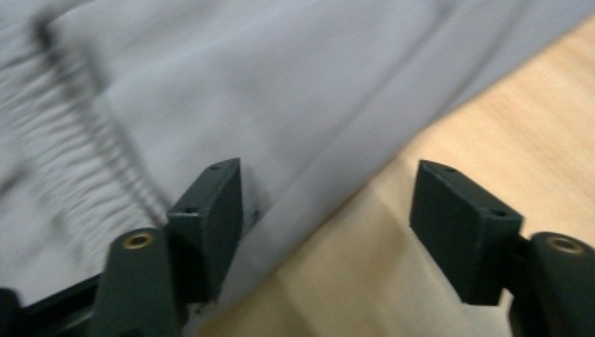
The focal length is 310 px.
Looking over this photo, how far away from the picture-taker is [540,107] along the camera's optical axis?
0.142 meters

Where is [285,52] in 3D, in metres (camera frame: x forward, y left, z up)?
(0.153, 0.006, 0.058)

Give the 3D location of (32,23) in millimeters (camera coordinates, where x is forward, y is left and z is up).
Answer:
(159, 138, 76)

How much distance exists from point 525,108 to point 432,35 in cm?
5.6

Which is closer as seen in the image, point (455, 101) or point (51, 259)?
point (51, 259)

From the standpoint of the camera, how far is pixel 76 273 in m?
0.115

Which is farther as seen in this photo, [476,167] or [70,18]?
[70,18]

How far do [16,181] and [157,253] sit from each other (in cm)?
11.7

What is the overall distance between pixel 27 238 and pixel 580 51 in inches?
10.77

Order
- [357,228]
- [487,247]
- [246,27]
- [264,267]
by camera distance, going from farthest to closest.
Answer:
[246,27] → [357,228] → [264,267] → [487,247]

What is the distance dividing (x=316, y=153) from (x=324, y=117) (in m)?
0.024

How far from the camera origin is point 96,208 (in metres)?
0.122

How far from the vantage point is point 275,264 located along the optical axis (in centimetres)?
11.5

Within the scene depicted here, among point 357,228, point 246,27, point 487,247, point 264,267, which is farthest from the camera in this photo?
point 246,27

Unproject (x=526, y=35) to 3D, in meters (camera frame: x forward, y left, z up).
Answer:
(0.160, -0.122, 0.070)

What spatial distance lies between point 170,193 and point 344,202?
75mm

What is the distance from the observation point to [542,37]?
0.161 meters

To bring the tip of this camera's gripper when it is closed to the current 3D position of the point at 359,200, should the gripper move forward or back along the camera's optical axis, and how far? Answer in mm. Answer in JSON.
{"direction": "forward", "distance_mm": 26}

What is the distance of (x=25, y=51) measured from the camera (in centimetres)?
15.5

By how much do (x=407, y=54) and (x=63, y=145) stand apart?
0.169 metres

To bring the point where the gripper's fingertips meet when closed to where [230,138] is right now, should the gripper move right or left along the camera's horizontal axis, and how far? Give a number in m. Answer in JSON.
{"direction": "left", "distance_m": 0.038}

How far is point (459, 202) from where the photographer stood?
7.7 centimetres

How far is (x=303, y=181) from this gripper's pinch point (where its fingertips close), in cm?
1.4

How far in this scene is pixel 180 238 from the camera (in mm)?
71

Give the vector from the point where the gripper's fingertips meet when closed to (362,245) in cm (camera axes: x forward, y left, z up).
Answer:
(1.9, -1.9, -2.6)

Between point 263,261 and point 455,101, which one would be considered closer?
point 263,261

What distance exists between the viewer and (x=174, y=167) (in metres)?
0.132
